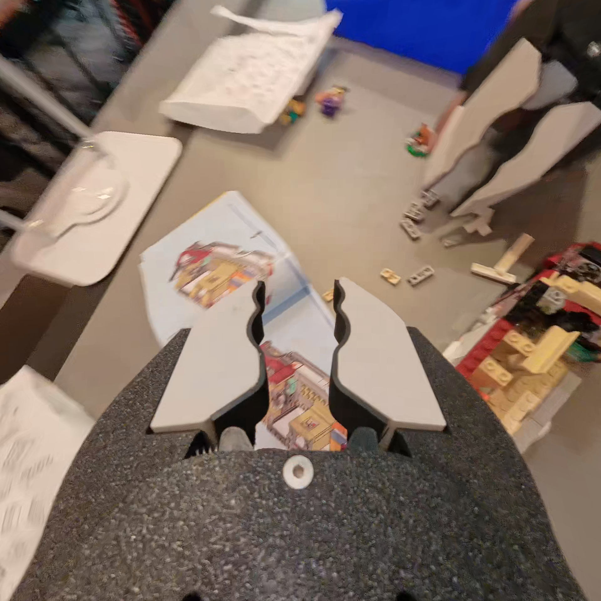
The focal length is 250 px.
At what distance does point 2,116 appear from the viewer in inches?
73.91

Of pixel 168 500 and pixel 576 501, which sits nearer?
pixel 168 500

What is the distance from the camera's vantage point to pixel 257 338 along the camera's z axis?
0.103 meters

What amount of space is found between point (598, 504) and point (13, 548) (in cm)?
38.3

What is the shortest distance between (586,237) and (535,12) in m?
0.170

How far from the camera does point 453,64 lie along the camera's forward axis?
0.960 ft

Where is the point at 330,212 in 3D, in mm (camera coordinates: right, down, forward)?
(32, -94, 269)

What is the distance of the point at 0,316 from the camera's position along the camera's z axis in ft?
0.983

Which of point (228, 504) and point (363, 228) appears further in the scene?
point (363, 228)

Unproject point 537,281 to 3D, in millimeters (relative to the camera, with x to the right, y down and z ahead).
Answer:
(142, -12, 151)

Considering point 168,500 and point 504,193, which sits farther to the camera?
point 504,193

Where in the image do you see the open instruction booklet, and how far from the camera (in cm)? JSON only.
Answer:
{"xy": [227, 260], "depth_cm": 22.5}

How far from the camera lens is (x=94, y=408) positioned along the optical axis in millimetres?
241

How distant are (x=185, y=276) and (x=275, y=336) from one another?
3.96 inches

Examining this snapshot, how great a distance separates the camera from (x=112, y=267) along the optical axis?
292mm

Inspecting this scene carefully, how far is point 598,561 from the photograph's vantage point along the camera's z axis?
0.499 ft

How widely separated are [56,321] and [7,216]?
13.2 centimetres

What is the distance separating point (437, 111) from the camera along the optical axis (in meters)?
0.287
